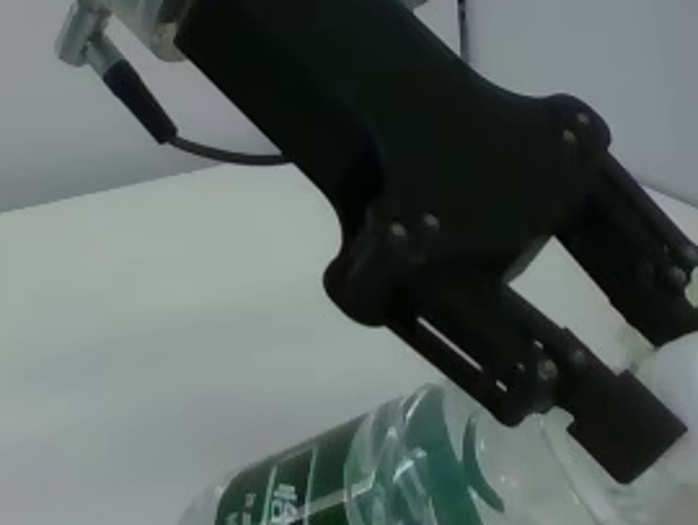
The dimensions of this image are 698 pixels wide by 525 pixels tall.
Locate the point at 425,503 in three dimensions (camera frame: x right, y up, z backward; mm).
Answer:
(18, -57, -372)

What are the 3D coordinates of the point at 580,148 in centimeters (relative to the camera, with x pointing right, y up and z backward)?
(5.0, 2.5, -34.4)

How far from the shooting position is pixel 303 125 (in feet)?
1.103

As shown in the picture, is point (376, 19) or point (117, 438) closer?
point (376, 19)

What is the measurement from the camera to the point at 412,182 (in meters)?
0.325

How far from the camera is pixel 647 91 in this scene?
31.52 inches

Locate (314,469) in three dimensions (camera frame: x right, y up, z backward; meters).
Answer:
(-0.009, -0.054, -0.404)

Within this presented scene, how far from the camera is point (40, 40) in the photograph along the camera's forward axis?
873 millimetres

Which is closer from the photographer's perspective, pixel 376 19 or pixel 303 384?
pixel 376 19

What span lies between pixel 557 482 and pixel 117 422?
297 mm

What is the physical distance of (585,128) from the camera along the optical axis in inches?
13.69

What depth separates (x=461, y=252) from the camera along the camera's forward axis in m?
0.323

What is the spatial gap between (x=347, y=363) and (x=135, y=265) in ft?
0.572

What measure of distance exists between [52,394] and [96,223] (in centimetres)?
21.8

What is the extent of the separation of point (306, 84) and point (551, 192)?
5.7 cm

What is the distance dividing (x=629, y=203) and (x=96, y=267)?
462 mm

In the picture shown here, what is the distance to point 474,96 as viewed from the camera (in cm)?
33.7

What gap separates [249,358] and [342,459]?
10.67 inches

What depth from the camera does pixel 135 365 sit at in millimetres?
667

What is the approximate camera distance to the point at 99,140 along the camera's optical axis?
35.70 inches
